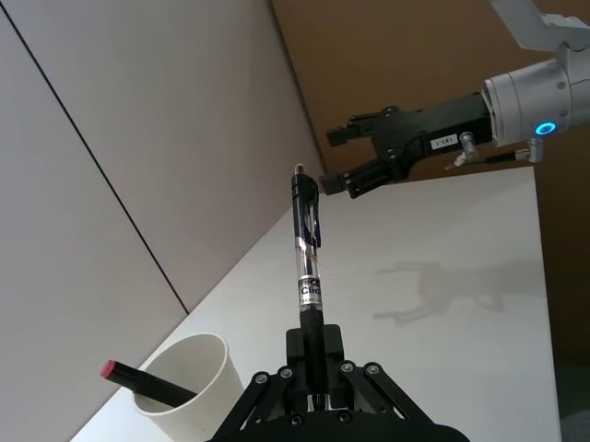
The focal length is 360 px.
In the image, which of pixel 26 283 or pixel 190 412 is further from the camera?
pixel 26 283

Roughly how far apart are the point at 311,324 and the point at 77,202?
1.361 ft

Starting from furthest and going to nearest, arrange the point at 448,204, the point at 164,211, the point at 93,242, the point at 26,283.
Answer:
the point at 448,204
the point at 164,211
the point at 93,242
the point at 26,283

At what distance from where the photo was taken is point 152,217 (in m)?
0.54

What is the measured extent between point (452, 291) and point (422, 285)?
0.127 feet

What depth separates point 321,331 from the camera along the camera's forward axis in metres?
0.16

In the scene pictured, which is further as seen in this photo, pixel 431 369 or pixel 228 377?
pixel 431 369

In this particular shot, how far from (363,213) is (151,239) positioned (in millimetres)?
393

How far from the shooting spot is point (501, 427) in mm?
294

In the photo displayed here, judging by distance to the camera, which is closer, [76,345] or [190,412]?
[190,412]

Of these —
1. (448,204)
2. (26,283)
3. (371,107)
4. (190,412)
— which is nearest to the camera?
(190,412)

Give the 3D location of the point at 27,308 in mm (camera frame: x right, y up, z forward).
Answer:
(-303, -105, 405)

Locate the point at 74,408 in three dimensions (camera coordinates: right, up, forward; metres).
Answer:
(-0.269, -0.234, 0.436)

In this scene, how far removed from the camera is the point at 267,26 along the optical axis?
79.7 centimetres

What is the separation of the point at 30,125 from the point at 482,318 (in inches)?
22.08

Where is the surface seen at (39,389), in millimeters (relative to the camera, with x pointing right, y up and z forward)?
(-292, -198, 409)

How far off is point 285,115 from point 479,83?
40.3cm

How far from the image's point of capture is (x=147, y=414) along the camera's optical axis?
275 mm

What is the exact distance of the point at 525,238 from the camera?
49.6 cm

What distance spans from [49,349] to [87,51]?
379 millimetres

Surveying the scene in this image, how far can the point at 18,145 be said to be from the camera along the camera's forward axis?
41.0 cm

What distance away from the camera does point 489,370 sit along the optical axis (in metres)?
0.34

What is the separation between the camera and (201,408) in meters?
0.28
